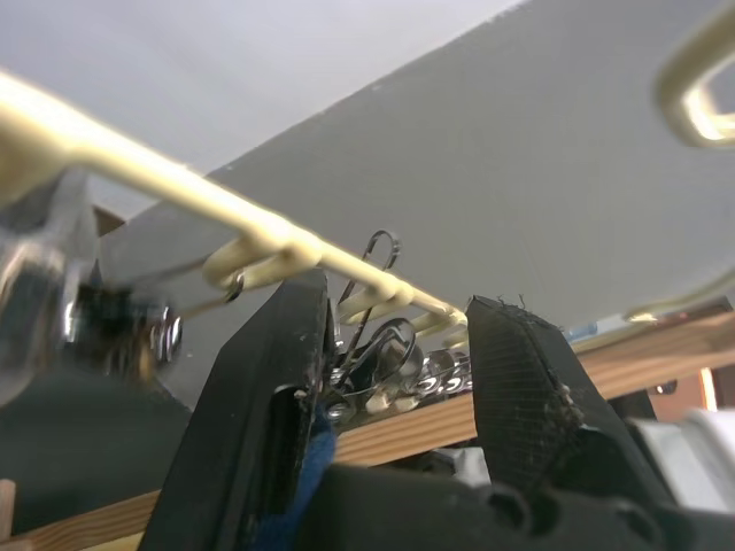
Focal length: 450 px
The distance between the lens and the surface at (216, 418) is 2.4 inches.
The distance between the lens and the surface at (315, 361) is 2.7 inches.
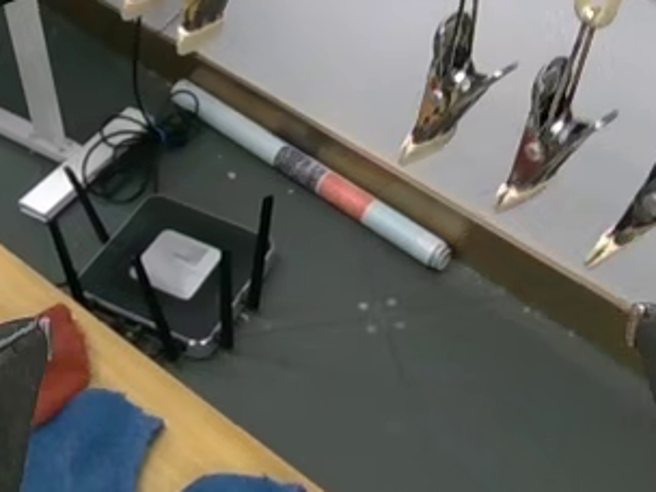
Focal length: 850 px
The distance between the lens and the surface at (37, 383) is 4.0 inches.
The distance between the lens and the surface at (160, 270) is 49.4 inches.
